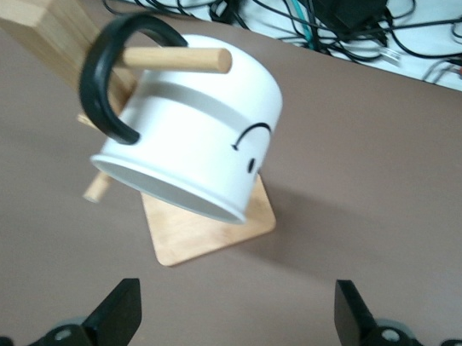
depth reading for the white smiley cup located at (x=190, y=135):
16.6 cm
object width the white smiley cup located at (x=190, y=135):
10.2 cm
